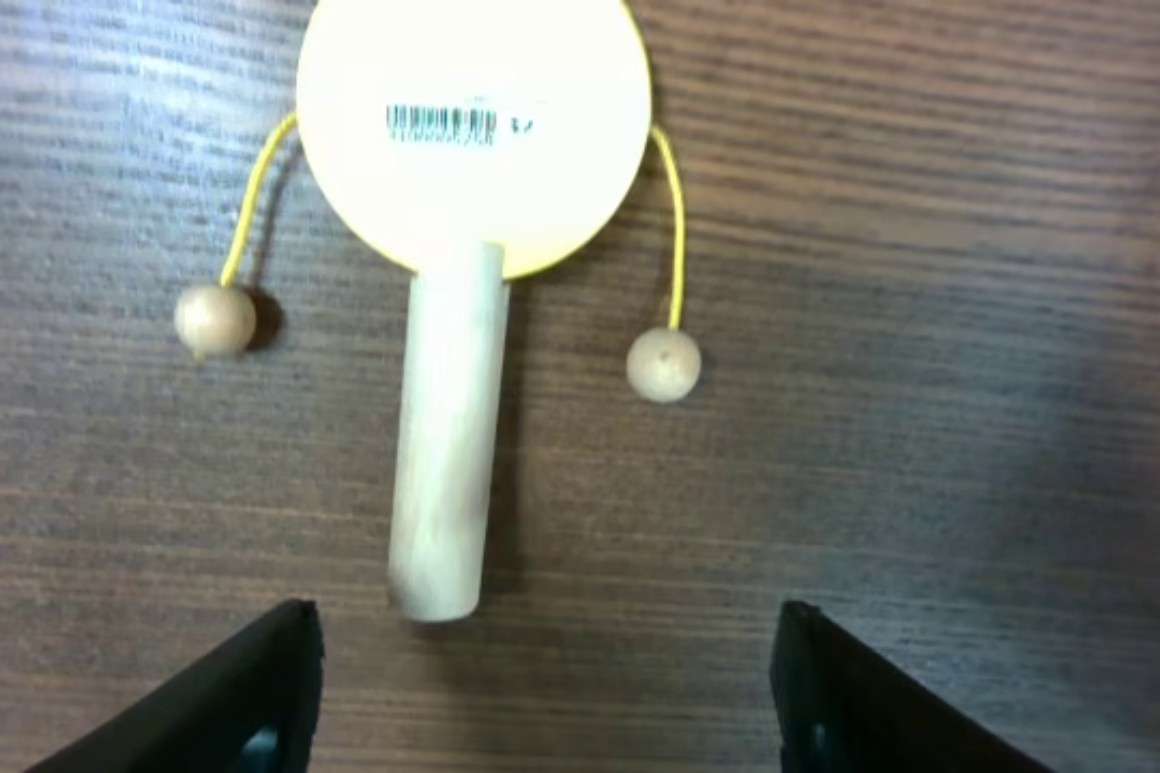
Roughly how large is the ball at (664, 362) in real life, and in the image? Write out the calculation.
Real size ≈ 1.2 cm
Edges: (664, 329), (664, 402)
Size in pixels = 402 − 329 = 73 px
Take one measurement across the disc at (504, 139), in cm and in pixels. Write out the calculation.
Real size ≈ 5.0 cm
Edges: (301, 139), (647, 139)
Size in pixels = 647 − 301 = 346 px
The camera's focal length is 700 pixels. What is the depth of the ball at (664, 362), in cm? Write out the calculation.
Depth = focal length × real size ÷ size in pixels = 700 × 1.2 ÷ 73 = 11.5 cm
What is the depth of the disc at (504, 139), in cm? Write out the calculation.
Depth = focal length × real size ÷ size in pixels = 700 × 5.0 ÷ 346 = 10.1 cm
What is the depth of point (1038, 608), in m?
0.13
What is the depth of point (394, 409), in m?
0.12
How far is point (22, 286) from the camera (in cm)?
11.5
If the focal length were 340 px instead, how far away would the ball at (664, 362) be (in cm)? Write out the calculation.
Depth = focal length × real size ÷ size in pixels = 340 × 1.2 ÷ 73 = 5.6 cm
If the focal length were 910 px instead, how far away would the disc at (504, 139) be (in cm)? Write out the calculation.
Depth = focal length × real size ÷ size in pixels = 910 × 5.0 ÷ 346 = 13.2 cm
